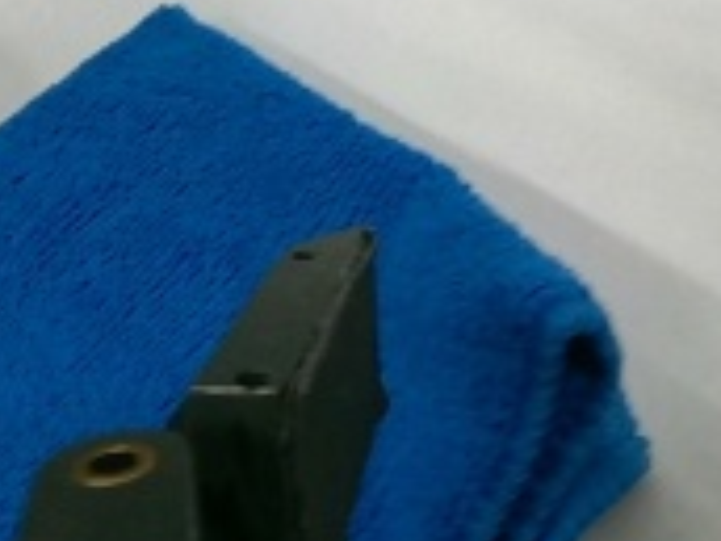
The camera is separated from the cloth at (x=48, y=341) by 18.2 centimeters.
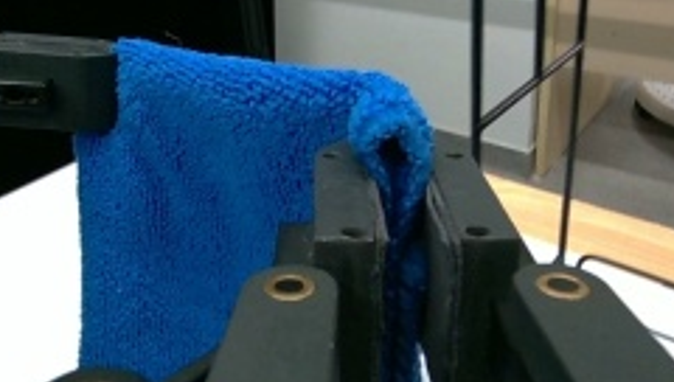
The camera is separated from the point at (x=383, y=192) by 9.5 centimeters.
